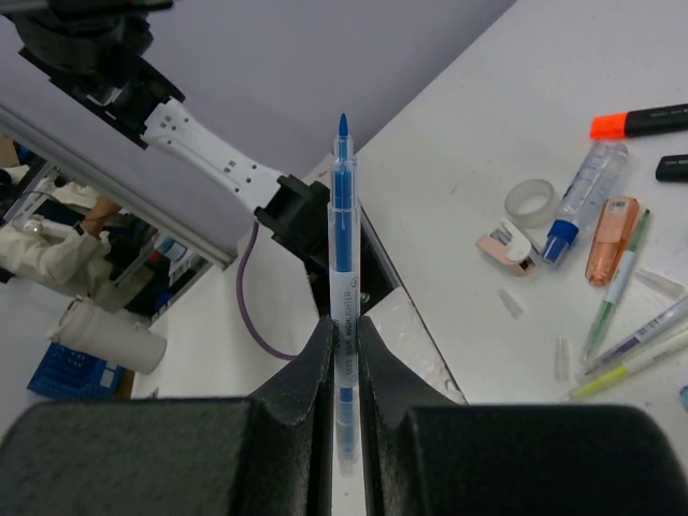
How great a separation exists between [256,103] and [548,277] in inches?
21.75

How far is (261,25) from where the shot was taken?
646 mm

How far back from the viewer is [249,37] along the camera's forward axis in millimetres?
651

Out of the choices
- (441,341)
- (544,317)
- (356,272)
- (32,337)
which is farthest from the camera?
(32,337)

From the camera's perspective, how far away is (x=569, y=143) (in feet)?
1.486

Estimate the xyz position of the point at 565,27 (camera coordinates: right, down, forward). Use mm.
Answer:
(284, -316, 555)

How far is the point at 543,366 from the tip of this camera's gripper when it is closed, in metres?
0.267

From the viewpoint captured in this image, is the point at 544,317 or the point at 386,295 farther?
the point at 386,295

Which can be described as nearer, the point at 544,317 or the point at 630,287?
the point at 630,287

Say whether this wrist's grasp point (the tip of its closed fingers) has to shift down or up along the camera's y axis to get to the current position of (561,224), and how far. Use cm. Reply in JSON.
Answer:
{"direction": "up", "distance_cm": 5.5}

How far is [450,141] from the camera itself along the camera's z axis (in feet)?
1.947

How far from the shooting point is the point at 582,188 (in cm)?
38.2

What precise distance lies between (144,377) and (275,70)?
632 millimetres

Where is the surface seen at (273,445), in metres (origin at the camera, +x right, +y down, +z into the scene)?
(-0.008, 0.018, 0.042)

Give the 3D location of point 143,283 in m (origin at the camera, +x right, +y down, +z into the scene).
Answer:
(-0.754, 0.067, 1.517)

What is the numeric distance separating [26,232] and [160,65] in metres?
0.925

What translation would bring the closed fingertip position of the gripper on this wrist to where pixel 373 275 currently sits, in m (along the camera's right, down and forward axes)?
(0.028, -0.004, 0.387)

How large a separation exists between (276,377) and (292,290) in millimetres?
565

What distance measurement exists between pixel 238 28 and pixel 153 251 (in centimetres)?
97.3

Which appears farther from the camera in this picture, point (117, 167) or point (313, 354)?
point (117, 167)

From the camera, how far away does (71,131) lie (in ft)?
2.201

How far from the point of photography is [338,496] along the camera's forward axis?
407 mm

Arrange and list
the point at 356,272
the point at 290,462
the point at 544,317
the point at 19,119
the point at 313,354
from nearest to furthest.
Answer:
the point at 290,462 < the point at 313,354 < the point at 356,272 < the point at 544,317 < the point at 19,119

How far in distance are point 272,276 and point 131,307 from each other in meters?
1.355

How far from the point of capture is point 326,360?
0.337 feet

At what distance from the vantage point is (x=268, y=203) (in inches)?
18.88

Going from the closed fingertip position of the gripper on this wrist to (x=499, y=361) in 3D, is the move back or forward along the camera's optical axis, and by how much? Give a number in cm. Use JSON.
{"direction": "forward", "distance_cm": 23.0}
